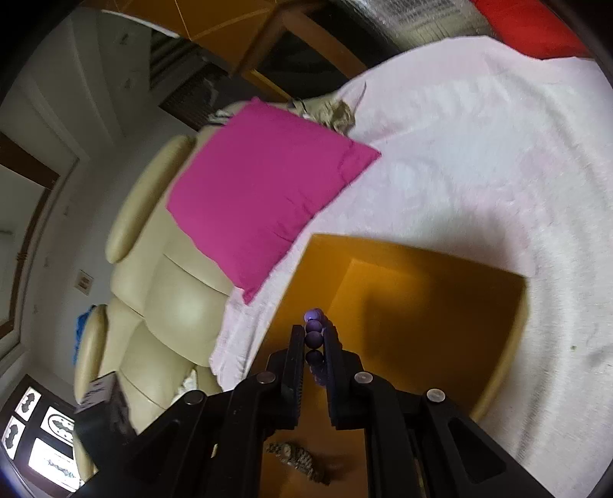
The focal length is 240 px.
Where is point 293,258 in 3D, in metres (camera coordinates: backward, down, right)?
(-0.414, -0.021, -0.030)

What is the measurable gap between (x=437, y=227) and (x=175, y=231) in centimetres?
63.3

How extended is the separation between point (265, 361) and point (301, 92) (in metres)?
0.963

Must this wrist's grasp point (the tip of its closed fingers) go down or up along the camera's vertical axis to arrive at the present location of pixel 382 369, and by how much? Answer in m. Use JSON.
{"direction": "down", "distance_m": 0.045}

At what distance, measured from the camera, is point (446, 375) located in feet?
0.428

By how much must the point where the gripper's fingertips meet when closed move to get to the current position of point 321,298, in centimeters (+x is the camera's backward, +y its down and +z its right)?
(-12.7, -0.6, 1.1)

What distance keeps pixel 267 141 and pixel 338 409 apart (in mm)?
473

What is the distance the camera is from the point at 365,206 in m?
0.321

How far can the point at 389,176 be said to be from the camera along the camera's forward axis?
0.310m

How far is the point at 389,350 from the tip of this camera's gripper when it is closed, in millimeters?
86

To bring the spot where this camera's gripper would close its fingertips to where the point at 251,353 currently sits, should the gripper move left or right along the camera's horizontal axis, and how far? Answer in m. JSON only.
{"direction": "left", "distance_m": 0.102}

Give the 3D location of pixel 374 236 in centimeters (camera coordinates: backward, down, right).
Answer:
(-27.4, -4.0, 7.7)

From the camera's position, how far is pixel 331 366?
8.8cm

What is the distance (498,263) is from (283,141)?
0.413m

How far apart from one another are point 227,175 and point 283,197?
0.141m

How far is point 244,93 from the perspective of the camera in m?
3.214

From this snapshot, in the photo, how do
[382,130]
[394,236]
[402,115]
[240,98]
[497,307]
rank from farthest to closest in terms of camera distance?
[240,98]
[382,130]
[402,115]
[394,236]
[497,307]

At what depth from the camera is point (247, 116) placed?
0.452 meters

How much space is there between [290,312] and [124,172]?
4.424 meters

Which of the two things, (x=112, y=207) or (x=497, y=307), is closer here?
(x=497, y=307)

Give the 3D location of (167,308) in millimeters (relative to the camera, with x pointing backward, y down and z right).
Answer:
(-546, 102, -384)

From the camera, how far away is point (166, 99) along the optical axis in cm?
291.3

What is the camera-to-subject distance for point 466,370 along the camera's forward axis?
0.394 ft

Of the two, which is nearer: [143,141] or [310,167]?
[310,167]

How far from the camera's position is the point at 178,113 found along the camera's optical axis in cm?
313.4

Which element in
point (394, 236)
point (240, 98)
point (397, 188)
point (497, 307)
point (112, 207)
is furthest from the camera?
point (240, 98)

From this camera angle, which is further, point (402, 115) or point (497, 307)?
point (402, 115)
